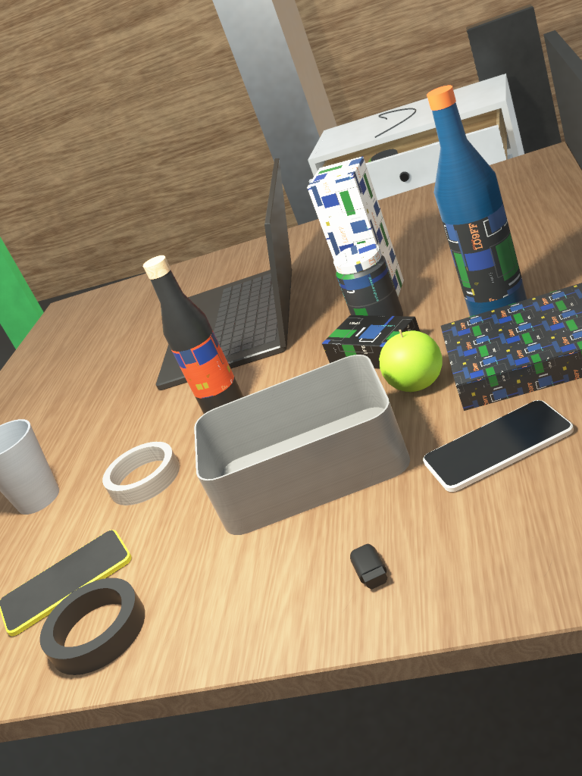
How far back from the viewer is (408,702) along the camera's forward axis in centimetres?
163.4

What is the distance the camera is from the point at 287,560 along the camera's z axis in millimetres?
854

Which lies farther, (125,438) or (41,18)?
(41,18)

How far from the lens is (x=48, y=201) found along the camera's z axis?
14.059ft

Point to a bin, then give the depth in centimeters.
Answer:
(292, 427), 102.9 centimeters

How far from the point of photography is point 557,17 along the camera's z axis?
10.945 feet

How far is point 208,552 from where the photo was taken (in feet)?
2.99

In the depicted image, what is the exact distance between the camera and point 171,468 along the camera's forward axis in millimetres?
1056

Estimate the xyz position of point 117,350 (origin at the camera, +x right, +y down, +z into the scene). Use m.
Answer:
(-0.303, -0.066, 1.479)

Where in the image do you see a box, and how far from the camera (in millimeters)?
(366,336), 1112 millimeters

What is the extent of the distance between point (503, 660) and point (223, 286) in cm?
97.1

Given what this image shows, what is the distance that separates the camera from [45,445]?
1269 mm

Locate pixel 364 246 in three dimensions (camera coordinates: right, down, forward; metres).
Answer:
(0.101, -0.195, 1.165)

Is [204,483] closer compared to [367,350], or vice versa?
[204,483]

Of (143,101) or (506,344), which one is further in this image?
(143,101)

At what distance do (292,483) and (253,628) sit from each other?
0.16 meters

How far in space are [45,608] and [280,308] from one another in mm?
519

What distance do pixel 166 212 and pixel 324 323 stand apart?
3.08 meters

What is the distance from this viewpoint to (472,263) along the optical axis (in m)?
1.04
